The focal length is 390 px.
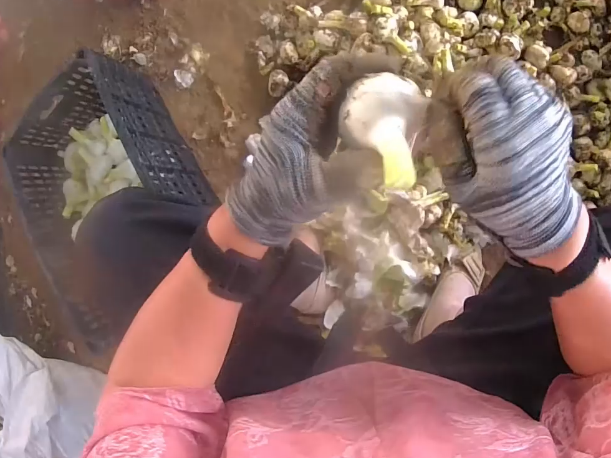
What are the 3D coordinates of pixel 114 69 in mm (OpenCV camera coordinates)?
(-338, -258, 558)

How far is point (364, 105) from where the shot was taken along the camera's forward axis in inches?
8.10

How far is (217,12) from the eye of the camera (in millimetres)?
668

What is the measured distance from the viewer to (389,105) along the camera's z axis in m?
0.202

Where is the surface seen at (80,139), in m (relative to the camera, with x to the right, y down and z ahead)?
(-0.422, -0.149, 0.607)

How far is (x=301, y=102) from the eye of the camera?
0.698 ft

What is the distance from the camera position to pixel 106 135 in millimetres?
670

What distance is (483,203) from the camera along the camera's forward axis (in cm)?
19.5

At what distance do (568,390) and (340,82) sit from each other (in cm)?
34.0

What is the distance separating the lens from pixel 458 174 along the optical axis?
7.96 inches

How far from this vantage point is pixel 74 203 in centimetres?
63.0

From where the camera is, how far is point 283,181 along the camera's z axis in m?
0.218

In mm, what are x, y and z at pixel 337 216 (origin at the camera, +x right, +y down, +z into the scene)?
(50, -21, 610)
